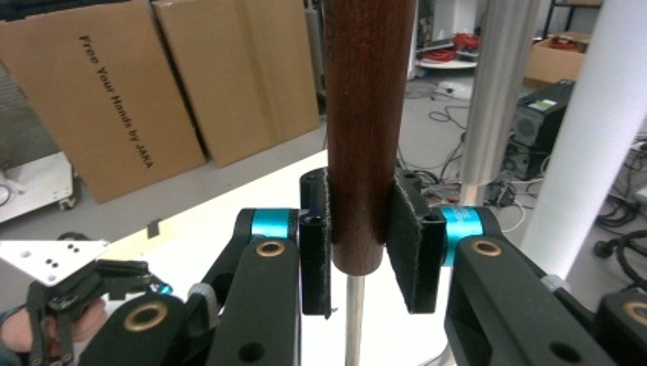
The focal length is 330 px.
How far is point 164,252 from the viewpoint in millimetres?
573

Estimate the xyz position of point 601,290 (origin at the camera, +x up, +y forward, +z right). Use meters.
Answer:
(-0.365, 1.106, 0.934)

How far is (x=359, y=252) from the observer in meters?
0.11

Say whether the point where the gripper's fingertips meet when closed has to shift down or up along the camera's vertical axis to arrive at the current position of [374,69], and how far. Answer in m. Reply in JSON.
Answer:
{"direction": "up", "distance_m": 0.031}

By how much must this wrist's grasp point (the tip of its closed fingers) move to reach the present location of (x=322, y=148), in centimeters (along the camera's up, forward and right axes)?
(21.5, 195.7, -1.6)

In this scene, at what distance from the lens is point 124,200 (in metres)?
1.86

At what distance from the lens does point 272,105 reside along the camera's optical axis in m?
2.04

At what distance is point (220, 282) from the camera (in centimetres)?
7.1

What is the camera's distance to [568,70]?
2.12 meters

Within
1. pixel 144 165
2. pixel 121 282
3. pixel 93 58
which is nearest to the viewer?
pixel 121 282

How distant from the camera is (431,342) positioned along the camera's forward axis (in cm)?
39.2

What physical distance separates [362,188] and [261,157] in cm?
201.2

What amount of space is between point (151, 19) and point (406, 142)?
153.2 centimetres

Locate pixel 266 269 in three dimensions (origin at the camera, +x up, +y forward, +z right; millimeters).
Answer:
(-16, 62, -11)

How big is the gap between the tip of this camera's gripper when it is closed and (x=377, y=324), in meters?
0.36

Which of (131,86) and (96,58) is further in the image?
(131,86)

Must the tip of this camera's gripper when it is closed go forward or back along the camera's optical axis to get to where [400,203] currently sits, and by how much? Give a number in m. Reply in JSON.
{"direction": "back", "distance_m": 0.023}

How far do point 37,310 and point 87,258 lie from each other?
6.4 centimetres

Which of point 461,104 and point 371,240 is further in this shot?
point 461,104

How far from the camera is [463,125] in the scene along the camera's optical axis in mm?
2133

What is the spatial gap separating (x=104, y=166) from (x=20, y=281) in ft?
2.07

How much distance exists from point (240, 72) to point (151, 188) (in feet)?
2.77

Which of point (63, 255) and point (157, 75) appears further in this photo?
point (157, 75)

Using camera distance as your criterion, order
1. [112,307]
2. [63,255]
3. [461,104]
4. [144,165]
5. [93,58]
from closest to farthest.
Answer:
[63,255], [112,307], [93,58], [144,165], [461,104]

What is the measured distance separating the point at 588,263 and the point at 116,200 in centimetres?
225.3

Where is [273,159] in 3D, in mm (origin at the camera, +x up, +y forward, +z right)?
(139, 2029, -305)

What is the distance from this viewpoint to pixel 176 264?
545 mm
